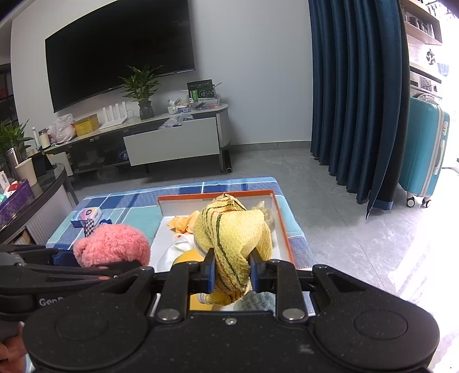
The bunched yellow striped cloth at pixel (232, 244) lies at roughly 11.7 centimeters from the camera.
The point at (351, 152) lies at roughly 108.1 centimeters from the camera.
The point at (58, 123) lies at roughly 123.0 centimeters from the camera.
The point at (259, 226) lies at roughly 12.8 centimeters from the camera.
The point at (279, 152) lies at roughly 174.8 centimeters from the camera.
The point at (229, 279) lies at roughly 11.7 centimeters from the camera.
